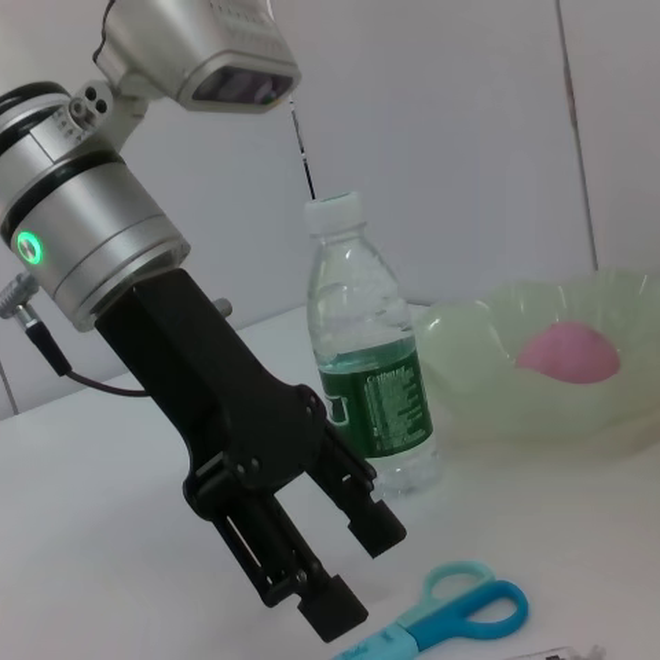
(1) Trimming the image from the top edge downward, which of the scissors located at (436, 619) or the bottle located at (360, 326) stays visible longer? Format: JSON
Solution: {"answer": "the scissors"}
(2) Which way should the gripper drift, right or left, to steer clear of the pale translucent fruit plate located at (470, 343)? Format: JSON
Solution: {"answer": "left"}
